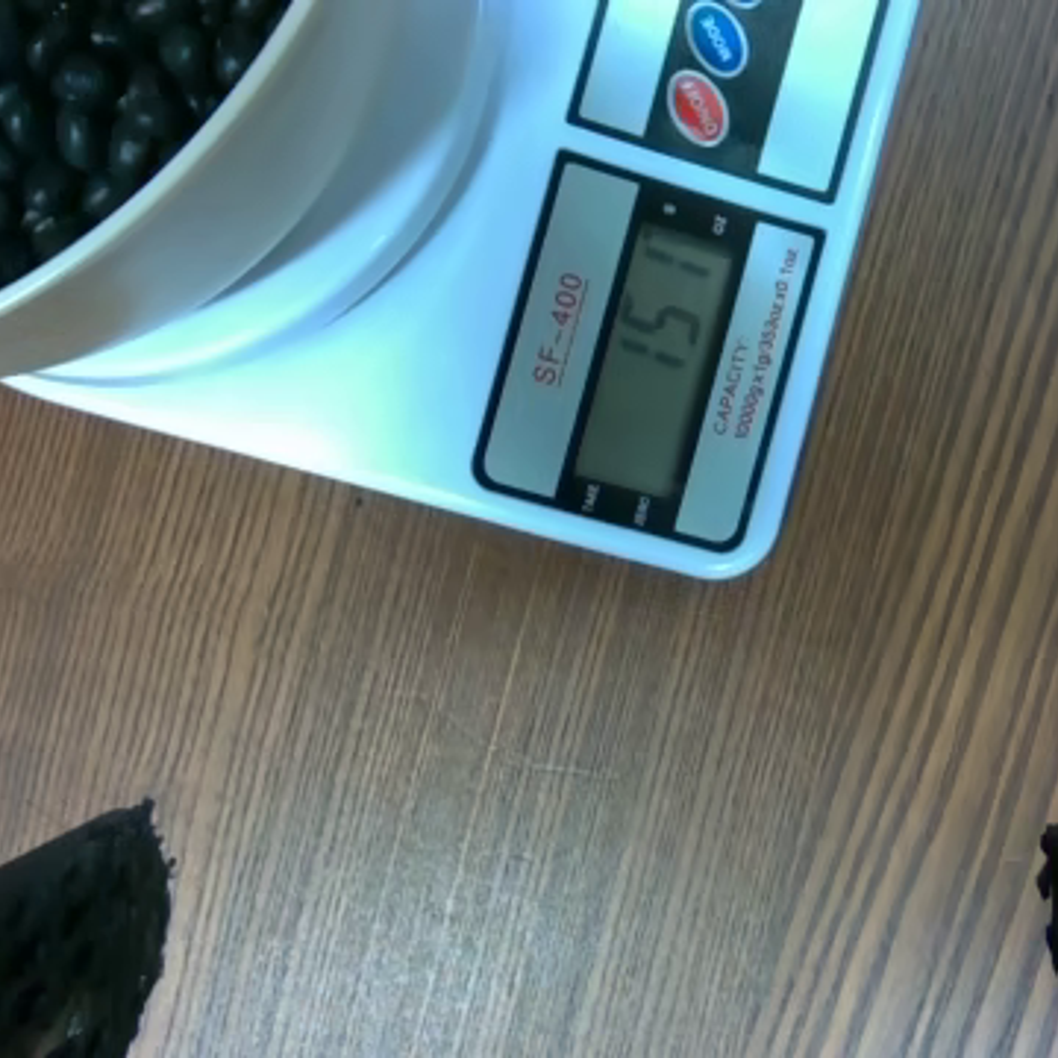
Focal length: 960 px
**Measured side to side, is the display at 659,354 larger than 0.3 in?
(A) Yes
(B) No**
A

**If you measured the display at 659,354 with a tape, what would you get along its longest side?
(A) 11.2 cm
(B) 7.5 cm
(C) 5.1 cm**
C

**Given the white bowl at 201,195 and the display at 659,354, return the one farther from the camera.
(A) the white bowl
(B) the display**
B

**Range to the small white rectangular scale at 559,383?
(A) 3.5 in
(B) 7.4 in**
B

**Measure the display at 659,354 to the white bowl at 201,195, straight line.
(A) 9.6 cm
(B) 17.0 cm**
A

